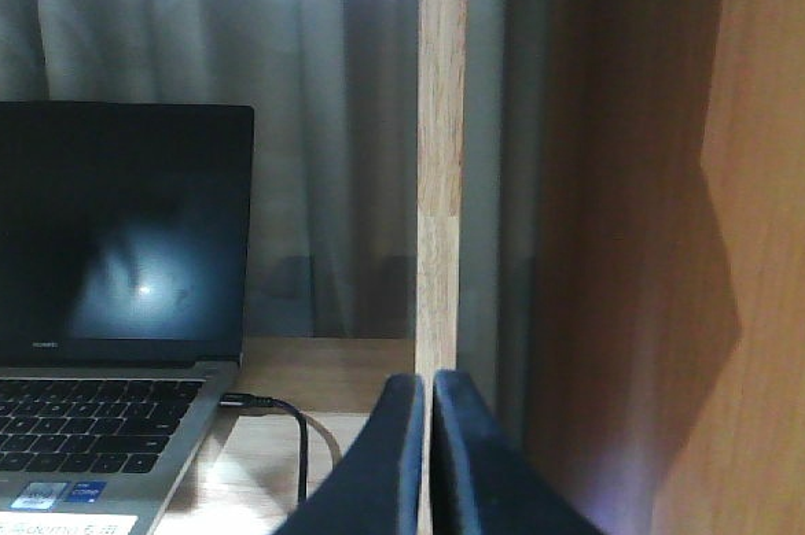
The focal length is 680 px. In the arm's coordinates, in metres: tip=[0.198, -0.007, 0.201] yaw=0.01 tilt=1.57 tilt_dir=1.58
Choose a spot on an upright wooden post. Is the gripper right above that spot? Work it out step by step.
Upright wooden post: pixel (440, 151)
Where the gripper would land: below the picture
Gap right in the picture ≈ 0.006 m
Gap up in the picture ≈ 0.167 m
Picture right, in the arm's axes = (cos(yaw), sin(yaw)) = (cos(0.01), sin(0.01)) = (1.000, 0.010)
Picture up, in the arm's axes = (-sin(yaw), cos(yaw)) = (-0.010, 1.000)
Move = gap right × picture right + gap up × picture up = 0.006 × (1.000, 0.010) + 0.167 × (-0.010, 1.000) = (0.004, 0.167) m
Goal = tip + move = (0.198, -0.007) + (0.004, 0.167) = (0.202, 0.160) m
Length of the move = √(0.004² + 0.167²) = 0.167 m
Lined up (within 0.02 m)? 0.167 ≥ 0.02, so no
